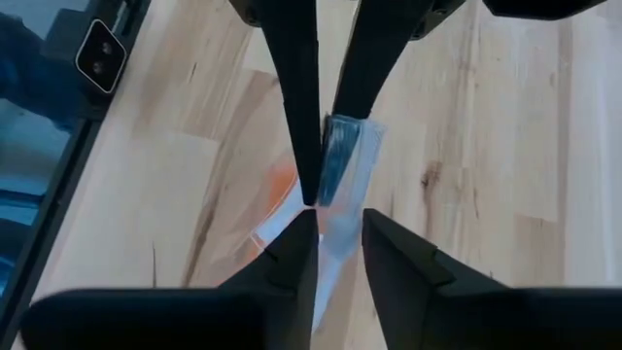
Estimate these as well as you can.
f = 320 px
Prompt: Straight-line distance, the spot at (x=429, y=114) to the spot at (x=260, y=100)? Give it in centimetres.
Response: approx. 16 centimetres

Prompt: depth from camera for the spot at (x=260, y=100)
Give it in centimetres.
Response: approx. 28 centimetres

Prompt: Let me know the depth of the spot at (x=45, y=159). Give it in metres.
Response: approx. 0.25 metres

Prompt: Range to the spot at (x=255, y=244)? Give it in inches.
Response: approx. 10 inches

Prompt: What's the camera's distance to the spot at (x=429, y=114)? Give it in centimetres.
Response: approx. 29 centimetres

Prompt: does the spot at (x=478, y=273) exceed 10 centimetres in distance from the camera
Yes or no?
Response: no

